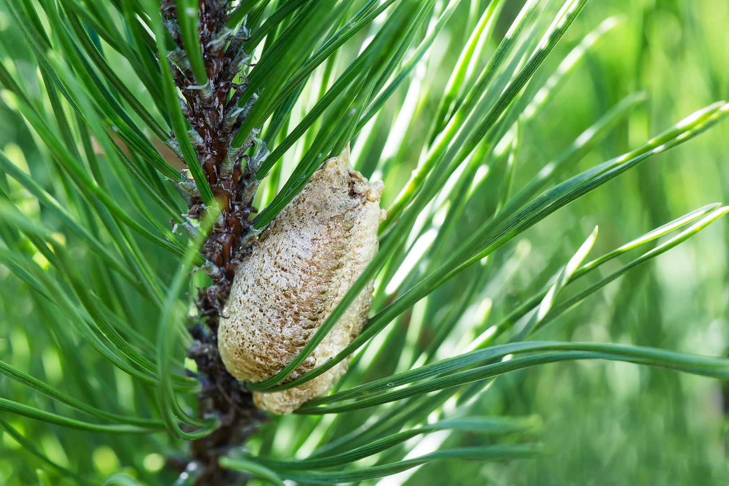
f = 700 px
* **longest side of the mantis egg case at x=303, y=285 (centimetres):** 2.9
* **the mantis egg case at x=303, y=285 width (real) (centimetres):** 1.4
